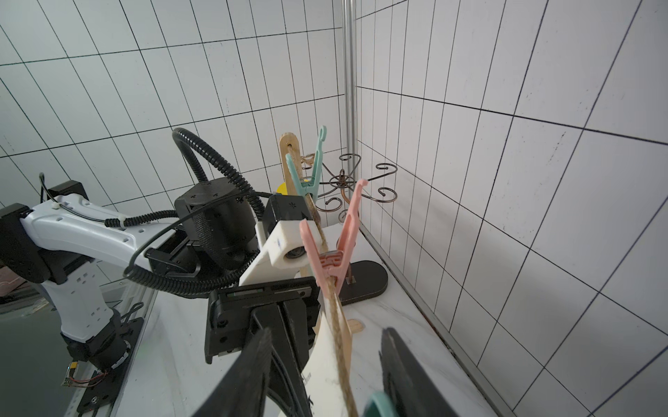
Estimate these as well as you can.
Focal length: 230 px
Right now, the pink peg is 2.0 inches from the gripper tips.
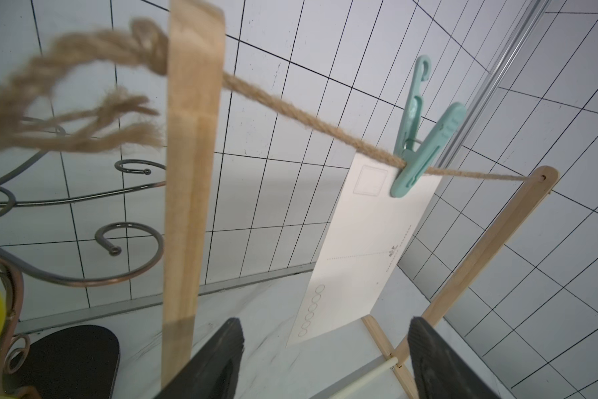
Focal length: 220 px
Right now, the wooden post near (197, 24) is 4.1 inches from the gripper tips.
